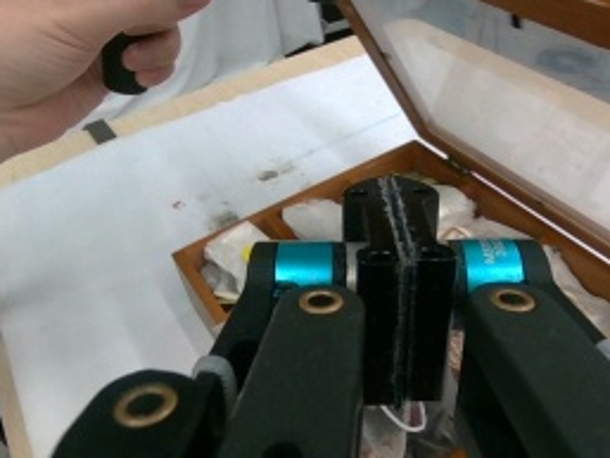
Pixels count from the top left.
**Along the viewing direction, how far away is the spot at <407, 352>?**
About 9.6 cm.

**Length of the straight line joining the spot at <295, 84> and the spot at <302, 10>?**
140.4 cm

**Find the depth of the spot at <186, 107>.**
It's roughly 55.9 cm from the lens.

